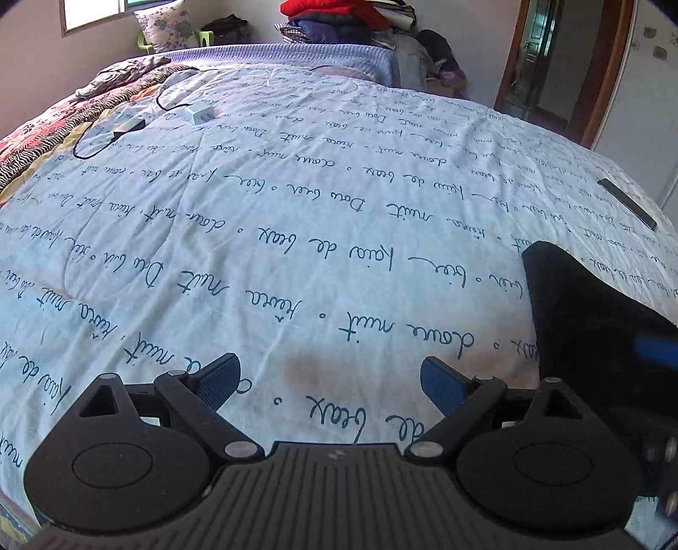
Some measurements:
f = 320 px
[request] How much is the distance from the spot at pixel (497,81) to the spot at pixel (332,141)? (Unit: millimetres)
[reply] 2517 millimetres
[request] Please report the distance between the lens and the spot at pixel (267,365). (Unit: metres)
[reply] 0.184 metres
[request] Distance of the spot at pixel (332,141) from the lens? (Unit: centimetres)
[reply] 38.5 centimetres
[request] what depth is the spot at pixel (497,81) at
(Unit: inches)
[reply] 76.4 inches
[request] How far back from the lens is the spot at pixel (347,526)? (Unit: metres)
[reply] 0.041 metres
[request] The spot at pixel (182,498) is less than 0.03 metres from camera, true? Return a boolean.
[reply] False
